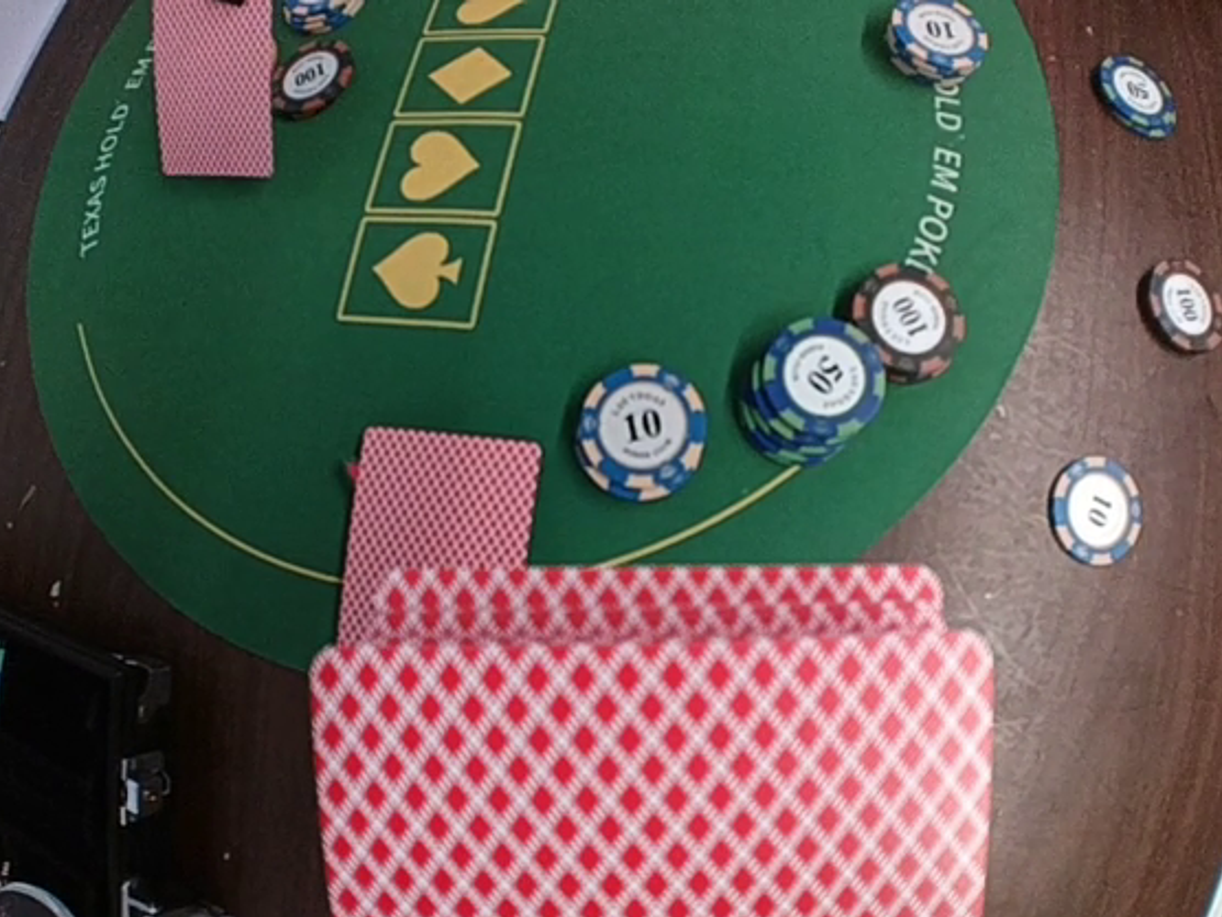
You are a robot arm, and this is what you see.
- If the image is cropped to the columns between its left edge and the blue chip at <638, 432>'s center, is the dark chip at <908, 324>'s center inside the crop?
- no
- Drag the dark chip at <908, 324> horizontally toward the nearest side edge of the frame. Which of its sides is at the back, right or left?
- left
